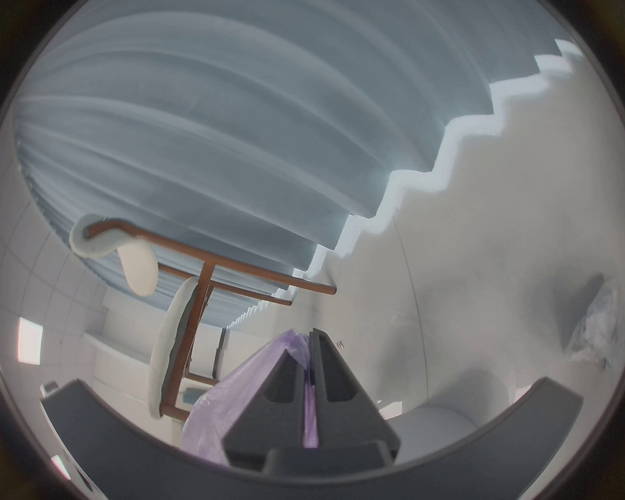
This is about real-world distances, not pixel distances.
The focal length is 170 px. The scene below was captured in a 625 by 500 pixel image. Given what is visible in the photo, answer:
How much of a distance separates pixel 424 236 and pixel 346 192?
0.213 meters

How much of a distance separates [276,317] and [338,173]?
2.722ft

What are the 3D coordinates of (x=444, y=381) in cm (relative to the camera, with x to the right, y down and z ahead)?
(21.7, 21.6, 18.4)

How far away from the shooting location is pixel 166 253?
2.080 ft

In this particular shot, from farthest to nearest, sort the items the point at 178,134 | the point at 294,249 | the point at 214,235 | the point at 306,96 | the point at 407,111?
the point at 294,249 > the point at 214,235 > the point at 178,134 > the point at 306,96 > the point at 407,111

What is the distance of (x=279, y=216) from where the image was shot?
1.613ft

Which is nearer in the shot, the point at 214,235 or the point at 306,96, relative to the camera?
the point at 306,96

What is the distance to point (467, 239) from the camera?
0.794 ft

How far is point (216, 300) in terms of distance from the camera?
1.336 m

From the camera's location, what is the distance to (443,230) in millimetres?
293

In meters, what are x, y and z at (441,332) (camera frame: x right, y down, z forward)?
(0.226, 0.143, 0.229)

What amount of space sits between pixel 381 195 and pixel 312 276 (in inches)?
17.05

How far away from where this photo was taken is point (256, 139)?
305 mm

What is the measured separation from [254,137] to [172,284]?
142.7cm

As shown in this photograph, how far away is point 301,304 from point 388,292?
0.444m

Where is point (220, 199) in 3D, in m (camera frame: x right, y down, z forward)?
(-0.255, -0.139, 0.424)

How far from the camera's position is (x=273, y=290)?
0.848 meters

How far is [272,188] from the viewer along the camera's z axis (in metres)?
0.464

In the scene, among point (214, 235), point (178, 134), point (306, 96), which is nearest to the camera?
point (306, 96)

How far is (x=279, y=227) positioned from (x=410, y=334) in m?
0.556

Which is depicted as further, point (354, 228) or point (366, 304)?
point (354, 228)

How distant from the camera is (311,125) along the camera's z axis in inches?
13.17

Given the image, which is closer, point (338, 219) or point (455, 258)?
point (455, 258)
